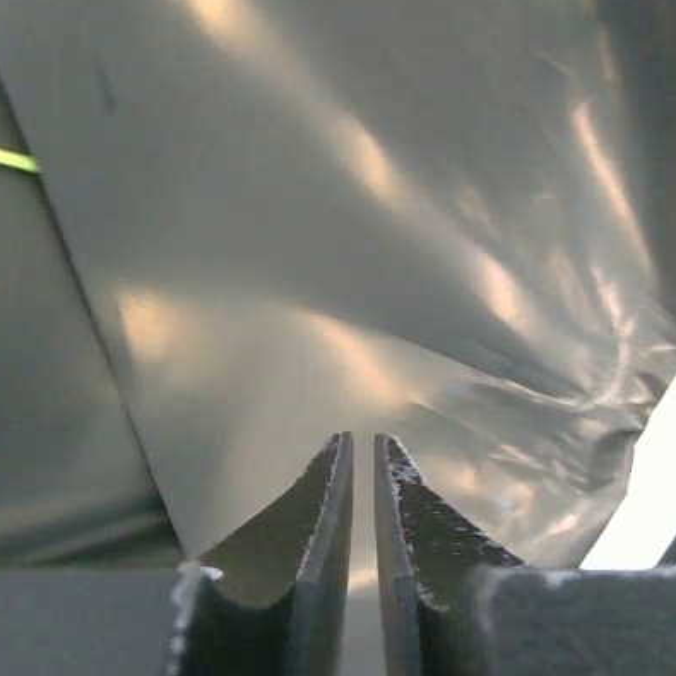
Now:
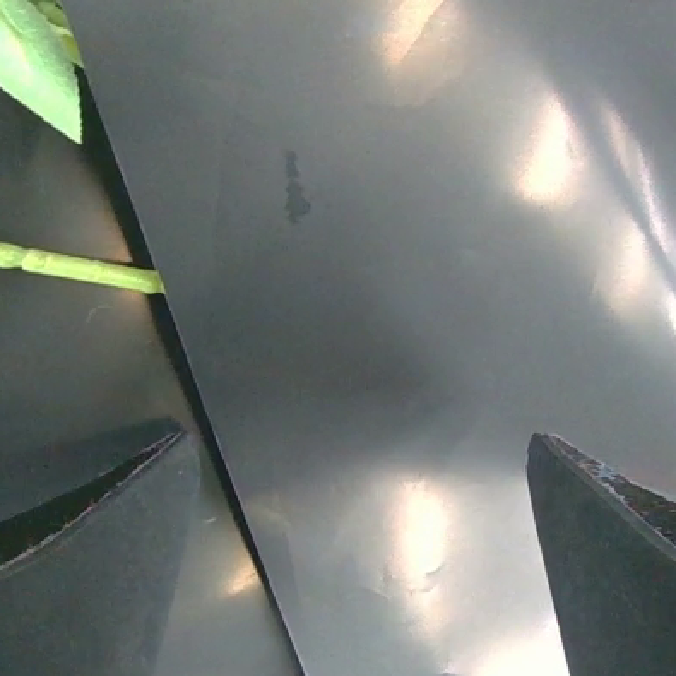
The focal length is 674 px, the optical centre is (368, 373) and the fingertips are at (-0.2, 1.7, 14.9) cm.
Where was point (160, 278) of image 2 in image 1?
[33, 157]
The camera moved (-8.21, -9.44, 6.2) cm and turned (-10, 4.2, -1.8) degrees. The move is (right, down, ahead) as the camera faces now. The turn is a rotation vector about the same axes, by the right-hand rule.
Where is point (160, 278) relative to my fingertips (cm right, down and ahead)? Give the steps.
Match in image 1: (33, 157)
Lens distortion: small
Corrected for the turn = (33, 157) rotated by (10, -4.2, 1.8) degrees = (-51, -8)
Parallax in y = -8 − 278 = -286 px
Pixels from centre = -8 − 373 = -381 px
Depth = (focal length × move down − pixels from centre × move ahead) ÷ parallax = (674 × (-9.44) − (-381) × 6.2) ÷ (-286) = (-6362.56 − (-2362.2)) ÷ (-286) = -4000.36 ÷ (-286) = 14.0 cm
Right of the camera = (x − centre x) × depth ÷ focal length = (160 − 368) × 14.0 ÷ 674 = -4.3 cm
Down from the camera = (y − centre y) × depth ÷ focal length = (278 − 373) × 14.0 ÷ 674 = -2.0 cm
From the fingertips = (right, down, depth) − fingertips = (-4.3, -2.0, 14.0) − (-0.2, 1.7, 14.9) = (-4.1, -3.7, -0.9) cm
Is that point where the fingertips would close? no
